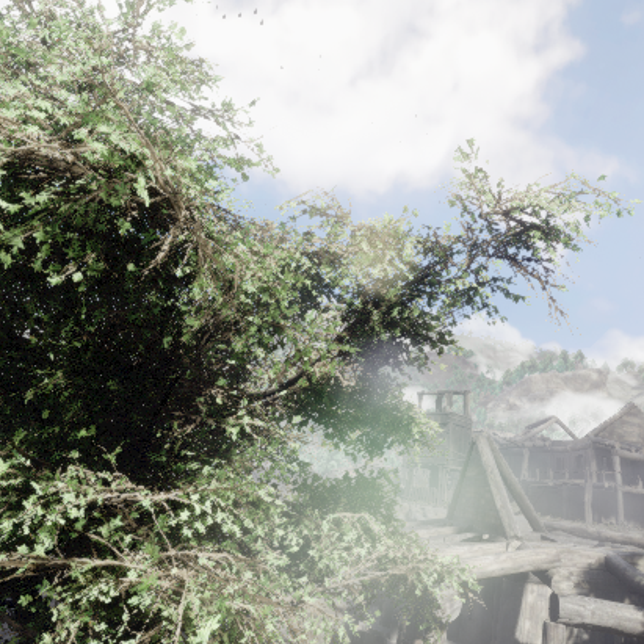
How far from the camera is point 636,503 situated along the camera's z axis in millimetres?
31827

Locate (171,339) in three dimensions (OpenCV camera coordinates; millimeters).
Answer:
(-1334, 160, 4814)

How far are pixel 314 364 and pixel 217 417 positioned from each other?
186cm

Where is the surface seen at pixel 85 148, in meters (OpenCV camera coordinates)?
(-1.64, -1.23, 3.79)

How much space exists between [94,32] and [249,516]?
467 centimetres

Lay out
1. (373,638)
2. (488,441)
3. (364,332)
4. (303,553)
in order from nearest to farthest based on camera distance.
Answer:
(364,332) < (303,553) < (488,441) < (373,638)

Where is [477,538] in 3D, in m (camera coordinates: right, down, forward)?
(4.33, 5.95, 13.39)

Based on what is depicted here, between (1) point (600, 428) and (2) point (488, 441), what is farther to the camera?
(1) point (600, 428)

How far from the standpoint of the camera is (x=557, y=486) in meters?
34.6

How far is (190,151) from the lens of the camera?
16.8 feet

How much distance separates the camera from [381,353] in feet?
23.4

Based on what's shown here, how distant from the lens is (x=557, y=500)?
34731 mm

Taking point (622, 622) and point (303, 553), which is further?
point (622, 622)

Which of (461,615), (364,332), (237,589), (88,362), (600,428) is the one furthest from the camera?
(600,428)

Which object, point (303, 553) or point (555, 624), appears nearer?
point (303, 553)

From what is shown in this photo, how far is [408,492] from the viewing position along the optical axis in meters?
38.1

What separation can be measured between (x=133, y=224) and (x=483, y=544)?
11.4m

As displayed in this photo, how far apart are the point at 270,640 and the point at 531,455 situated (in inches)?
1579

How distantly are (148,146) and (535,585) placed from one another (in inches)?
507

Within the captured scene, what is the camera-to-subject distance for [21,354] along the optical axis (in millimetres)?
5479

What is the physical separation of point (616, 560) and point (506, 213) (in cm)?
996

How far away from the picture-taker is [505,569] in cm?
998

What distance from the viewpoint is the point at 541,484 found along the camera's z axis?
3254cm
